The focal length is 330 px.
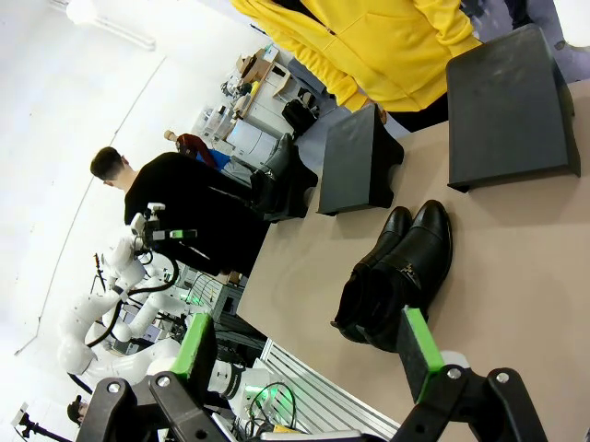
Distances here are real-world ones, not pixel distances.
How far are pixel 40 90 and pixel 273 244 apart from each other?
5297 mm

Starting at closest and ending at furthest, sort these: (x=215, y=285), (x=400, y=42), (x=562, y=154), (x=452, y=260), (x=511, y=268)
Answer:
(x=562, y=154), (x=511, y=268), (x=452, y=260), (x=400, y=42), (x=215, y=285)

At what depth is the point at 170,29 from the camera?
4696mm

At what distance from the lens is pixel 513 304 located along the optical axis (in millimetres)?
374

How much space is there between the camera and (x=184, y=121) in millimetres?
5480

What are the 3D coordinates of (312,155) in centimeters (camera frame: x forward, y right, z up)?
(386.1, 20.2, 85.0)

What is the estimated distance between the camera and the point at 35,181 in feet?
12.807

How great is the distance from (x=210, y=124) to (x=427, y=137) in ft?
18.226

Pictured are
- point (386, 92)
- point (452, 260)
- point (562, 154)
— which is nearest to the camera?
point (562, 154)

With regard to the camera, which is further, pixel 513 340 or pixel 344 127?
pixel 344 127

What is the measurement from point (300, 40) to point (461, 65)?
463mm

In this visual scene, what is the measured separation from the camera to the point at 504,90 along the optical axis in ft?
1.339

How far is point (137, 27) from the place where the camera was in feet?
15.043

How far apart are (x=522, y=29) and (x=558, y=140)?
209 millimetres

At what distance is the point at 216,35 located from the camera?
484.7 centimetres

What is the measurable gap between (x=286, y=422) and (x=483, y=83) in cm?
99.5

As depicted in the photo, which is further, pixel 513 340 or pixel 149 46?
pixel 149 46

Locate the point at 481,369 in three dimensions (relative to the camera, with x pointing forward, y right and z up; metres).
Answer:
(0.370, 0.249, -0.191)

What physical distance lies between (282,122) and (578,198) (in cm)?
486.3

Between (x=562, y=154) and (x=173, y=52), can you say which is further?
(x=173, y=52)

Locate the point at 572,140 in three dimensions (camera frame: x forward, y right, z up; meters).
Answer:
(0.332, 0.378, 0.119)

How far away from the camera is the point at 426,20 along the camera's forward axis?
0.660m

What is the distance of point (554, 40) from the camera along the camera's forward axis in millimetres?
1285
